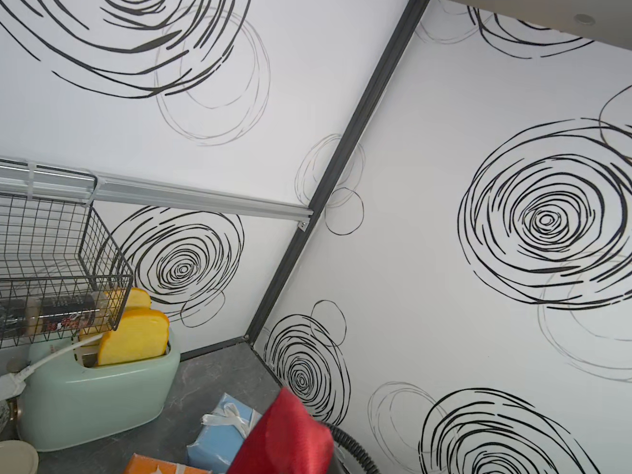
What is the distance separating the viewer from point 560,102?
58.9 centimetres

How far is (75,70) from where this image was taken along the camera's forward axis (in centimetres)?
39.4

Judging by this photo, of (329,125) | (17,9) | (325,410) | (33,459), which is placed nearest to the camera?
(17,9)

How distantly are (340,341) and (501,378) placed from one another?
1.199ft

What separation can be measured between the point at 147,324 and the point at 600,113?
827mm

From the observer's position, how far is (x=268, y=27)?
53.4 centimetres

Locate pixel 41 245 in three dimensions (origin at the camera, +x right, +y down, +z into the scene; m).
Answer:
(-0.405, 0.012, 0.462)

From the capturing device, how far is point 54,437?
48.1cm

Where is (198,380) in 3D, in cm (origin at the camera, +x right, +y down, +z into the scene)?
(-28.7, 32.8, 75.5)

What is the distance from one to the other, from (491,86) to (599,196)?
26.9 centimetres

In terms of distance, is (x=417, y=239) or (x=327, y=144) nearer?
(x=417, y=239)

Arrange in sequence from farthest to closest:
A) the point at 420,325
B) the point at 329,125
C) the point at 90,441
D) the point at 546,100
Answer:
the point at 329,125 > the point at 420,325 > the point at 546,100 > the point at 90,441

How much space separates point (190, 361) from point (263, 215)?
1.306 feet

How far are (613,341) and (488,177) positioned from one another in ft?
1.08

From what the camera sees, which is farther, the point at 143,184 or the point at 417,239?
the point at 417,239

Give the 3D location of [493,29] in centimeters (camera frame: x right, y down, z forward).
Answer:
(34.4, -37.5, 65.7)

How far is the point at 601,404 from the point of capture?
1.742 ft

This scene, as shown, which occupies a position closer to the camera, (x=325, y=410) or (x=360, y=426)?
(x=360, y=426)

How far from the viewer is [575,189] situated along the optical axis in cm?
56.8

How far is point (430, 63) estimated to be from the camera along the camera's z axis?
731mm

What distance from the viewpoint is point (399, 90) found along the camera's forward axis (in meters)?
0.77

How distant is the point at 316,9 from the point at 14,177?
0.51 meters

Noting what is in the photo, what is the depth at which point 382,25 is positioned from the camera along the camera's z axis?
0.71 metres
